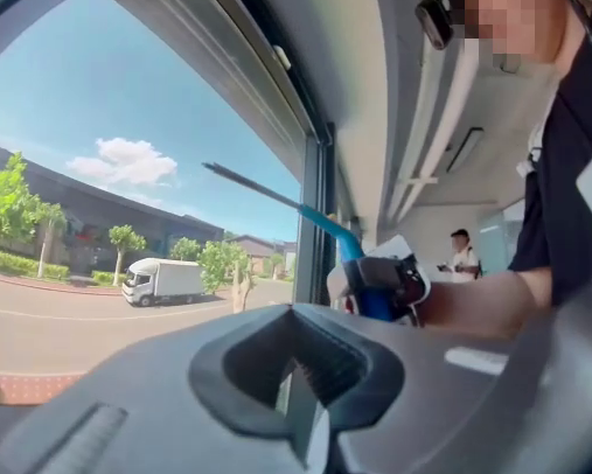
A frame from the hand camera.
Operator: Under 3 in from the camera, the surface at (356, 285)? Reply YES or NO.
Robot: NO.
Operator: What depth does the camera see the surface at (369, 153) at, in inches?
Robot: 36.8 in from the camera.
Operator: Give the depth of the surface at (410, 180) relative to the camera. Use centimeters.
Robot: Roughly 151.7 cm from the viewpoint.
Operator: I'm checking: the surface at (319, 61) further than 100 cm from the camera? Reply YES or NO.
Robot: NO.
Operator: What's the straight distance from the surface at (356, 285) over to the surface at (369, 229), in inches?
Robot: About 120.1 in, straight-line.
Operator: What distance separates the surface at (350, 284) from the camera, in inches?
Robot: The surface at (350, 284) sits about 6.2 in away.
